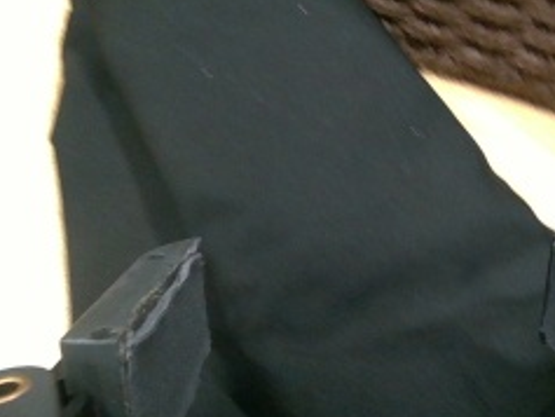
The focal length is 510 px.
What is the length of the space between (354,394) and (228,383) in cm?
4.1

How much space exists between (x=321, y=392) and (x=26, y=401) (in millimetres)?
95

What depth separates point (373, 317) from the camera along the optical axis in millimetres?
161

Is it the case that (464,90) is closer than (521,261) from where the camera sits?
No

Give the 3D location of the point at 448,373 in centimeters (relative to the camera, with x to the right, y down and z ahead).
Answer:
(5.1, 4.9, 14.5)

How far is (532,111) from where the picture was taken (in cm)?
22.8

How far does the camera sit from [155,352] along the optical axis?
3.02 inches

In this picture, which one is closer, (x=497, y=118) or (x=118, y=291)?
(x=118, y=291)

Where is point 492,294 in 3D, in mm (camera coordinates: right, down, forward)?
(72, 28, 162)

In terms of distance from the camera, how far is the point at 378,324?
159 millimetres

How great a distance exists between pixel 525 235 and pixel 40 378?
0.531ft

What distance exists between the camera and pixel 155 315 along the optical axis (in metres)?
0.08

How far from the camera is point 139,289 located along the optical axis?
0.274 feet

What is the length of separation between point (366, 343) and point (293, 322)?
0.95 inches

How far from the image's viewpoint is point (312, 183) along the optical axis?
0.622ft

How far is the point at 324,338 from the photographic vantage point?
0.520ft

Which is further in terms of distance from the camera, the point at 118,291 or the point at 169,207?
the point at 169,207

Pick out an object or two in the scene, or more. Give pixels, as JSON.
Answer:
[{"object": "cloth", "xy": [307, 162]}]
